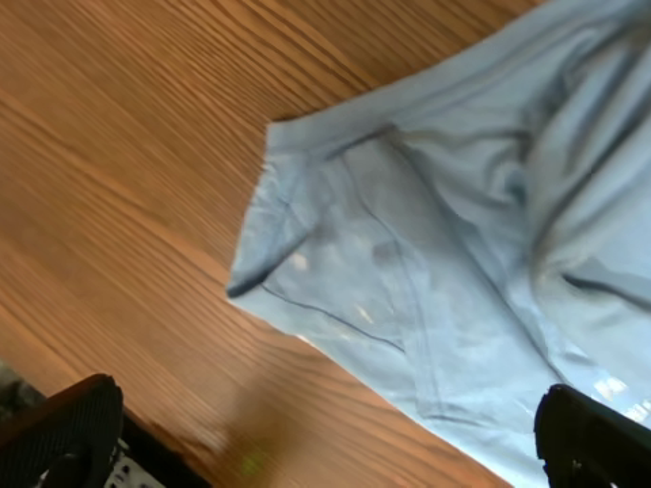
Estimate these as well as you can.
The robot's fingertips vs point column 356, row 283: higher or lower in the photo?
The robot's fingertips are lower in the photo.

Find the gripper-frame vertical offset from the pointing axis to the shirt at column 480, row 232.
The up/down offset of the shirt at column 480, row 232 from the tool axis, in the end effector's frame, is 1.1 in down.

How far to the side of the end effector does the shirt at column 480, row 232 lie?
The left/right gap between the gripper fingers and the shirt at column 480, row 232 measures 3.2 in right.

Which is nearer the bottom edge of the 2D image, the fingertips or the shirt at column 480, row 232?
The fingertips are closer to the bottom edge than the shirt at column 480, row 232.

